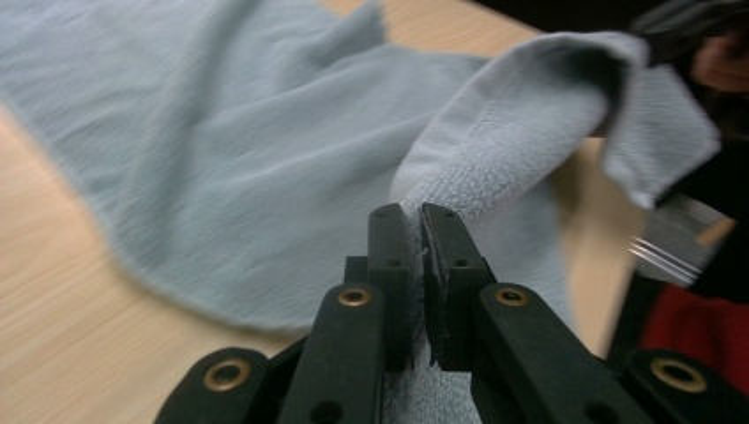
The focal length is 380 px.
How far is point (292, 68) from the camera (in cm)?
33.9
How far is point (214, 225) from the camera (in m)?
0.212
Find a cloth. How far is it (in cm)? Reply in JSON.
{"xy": [235, 119], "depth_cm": 28.3}
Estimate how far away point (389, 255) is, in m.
0.085
